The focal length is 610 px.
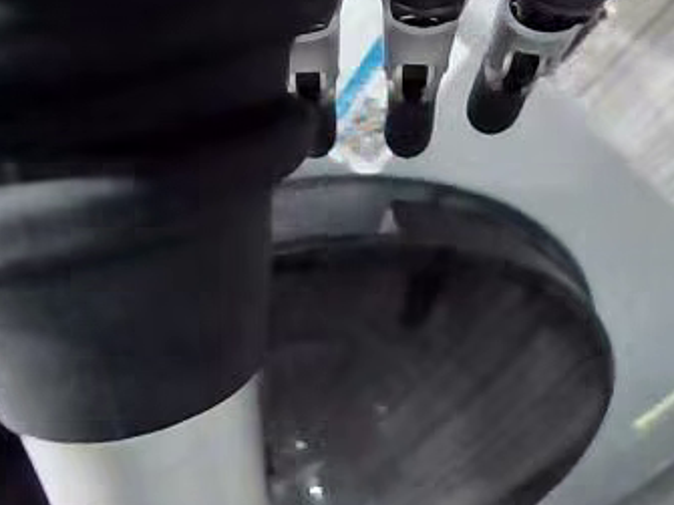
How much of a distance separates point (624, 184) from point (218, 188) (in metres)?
0.28

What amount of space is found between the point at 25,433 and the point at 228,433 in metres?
0.02

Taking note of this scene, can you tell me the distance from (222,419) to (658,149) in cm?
76.1

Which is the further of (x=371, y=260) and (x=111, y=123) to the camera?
(x=371, y=260)

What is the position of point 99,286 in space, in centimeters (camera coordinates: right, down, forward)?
(-2.2, 0.3, 5.6)

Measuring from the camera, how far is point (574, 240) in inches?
12.08

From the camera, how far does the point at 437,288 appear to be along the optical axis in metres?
0.27

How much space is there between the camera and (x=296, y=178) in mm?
241

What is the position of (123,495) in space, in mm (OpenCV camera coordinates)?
(-24, 27, 65)

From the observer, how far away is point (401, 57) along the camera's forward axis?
0.462ft

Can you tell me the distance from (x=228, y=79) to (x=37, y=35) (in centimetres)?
1.7

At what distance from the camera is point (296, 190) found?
243 mm

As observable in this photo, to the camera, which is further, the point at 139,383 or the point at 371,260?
the point at 371,260

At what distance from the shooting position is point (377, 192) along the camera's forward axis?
0.25m

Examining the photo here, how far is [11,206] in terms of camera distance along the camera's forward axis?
52 mm

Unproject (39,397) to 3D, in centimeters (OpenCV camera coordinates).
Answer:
(-3.1, 1.5, 6.1)

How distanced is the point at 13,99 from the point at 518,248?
10.12 inches

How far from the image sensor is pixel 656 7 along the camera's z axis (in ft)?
2.56

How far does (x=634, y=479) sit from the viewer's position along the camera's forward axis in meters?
0.55

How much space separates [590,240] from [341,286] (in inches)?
5.48
